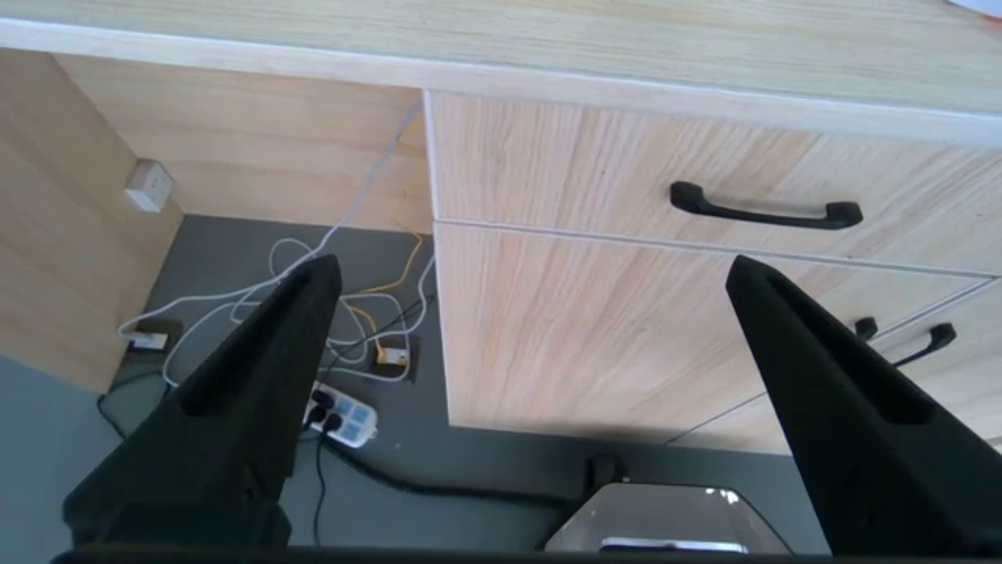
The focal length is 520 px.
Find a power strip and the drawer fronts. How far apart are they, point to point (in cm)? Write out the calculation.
Power strip: pixel (345, 411), depth ~ 100.6 cm
Drawer fronts: pixel (627, 173), depth ~ 32.6 cm
Offset across the image ~ 49.2 cm
Depth offset = 100.6 - 32.6 = 68.0 cm
Straight-line distance = sqrt(offset across the image**2 + depth offset**2) = sqrt(49.2**2 + 68.0**2) = 83.9 cm
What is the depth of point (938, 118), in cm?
27.6
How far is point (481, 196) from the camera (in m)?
0.356
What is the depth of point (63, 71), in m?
0.829
